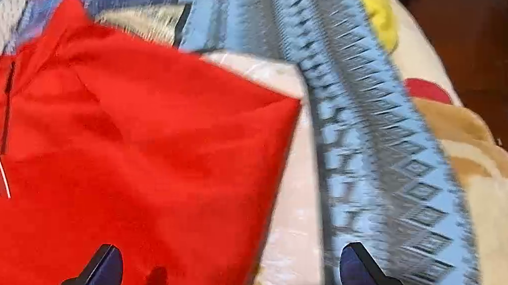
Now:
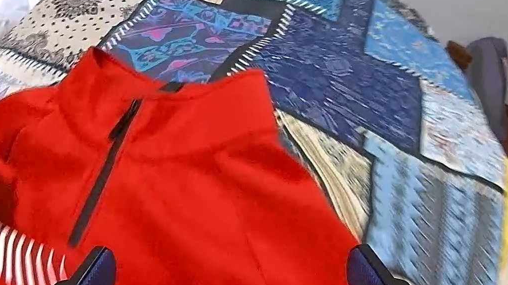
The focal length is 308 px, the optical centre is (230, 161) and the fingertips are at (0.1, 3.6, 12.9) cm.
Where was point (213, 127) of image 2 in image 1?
[51, 41]
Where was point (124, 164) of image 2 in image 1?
[14, 99]
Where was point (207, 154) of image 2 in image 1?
[51, 57]
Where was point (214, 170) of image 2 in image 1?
[57, 62]
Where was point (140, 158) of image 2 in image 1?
[20, 89]
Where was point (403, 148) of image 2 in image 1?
out of view
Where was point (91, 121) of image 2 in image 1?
out of view
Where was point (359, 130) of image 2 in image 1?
out of view
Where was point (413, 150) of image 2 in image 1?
out of view
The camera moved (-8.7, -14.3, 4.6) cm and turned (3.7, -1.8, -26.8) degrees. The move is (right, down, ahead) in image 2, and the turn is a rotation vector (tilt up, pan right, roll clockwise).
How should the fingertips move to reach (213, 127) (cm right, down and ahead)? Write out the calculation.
In image 1: (51, 41)
Lens distortion: too large to triangulate
Estimated depth ≈ 21.5 cm
Right of the camera = (x - centre x) * depth / focal length = (213 - 230) * 21.5 / 308 = -1.2 cm
Down from the camera = (y - centre y) * depth / focal length = (127 - 161) * 21.5 / 308 = -2.4 cm
From the fingertips = (right, down, depth) - fingertips = (-1.2, -2.4, 21.5) - (0.1, 3.6, 12.9) = (-1.3, -6.0, 8.6) cm
Between the fingers? no
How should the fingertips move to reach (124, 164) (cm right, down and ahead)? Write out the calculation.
In image 1: (14, 99)
Lens distortion: too large to triangulate
Estimated depth ≈ 22.5 cm
Right of the camera ≈ -8.1 cm
Down from the camera ≈ 0.2 cm
From the fingertips = (right, down, depth) - fingertips = (-8.1, 0.2, 22.5) - (0.1, 3.6, 12.9) = (-8.2, -3.4, 9.6) cm
Between the fingers? no
